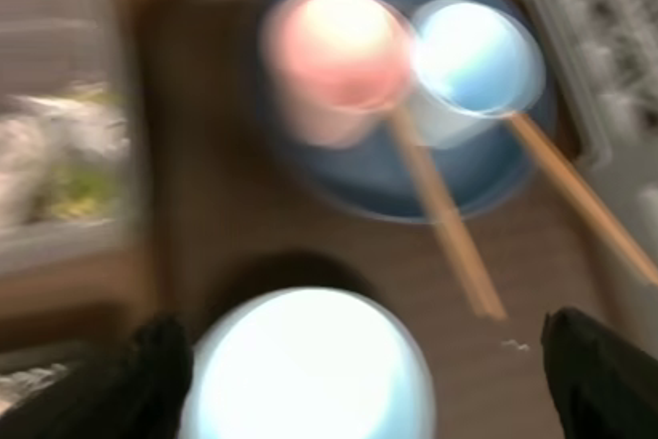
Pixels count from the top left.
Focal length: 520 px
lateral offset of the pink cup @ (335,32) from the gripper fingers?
16 mm to the left
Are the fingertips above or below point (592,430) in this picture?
above
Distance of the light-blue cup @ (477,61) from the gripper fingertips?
269 mm
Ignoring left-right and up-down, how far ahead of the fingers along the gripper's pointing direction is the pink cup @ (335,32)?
237 mm
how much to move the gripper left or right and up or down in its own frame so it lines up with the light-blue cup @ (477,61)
74 mm to the right / 23 mm down
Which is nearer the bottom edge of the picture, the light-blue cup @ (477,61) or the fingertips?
the fingertips
